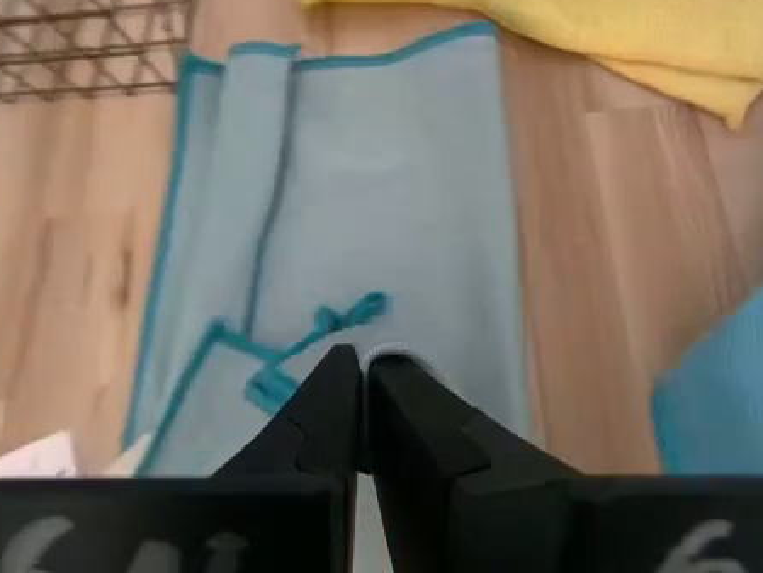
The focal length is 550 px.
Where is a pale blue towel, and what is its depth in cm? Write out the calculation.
Pixel: (386, 184)
Edges: (155, 264), (515, 232)
Size in the image = sqrt((515 - 155)^2 + (264 - 232)^2) = 361 px
Actual size ≈ 16.1 cm
Distance from the camera = focal length * actual size / size in the image = 550 * 16.1 / 361 = 24.5 cm
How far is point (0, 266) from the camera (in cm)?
27.6
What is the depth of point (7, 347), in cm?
25.8
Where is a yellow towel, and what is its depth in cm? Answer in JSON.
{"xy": [641, 14], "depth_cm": 24.2}
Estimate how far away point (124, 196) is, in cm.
27.5
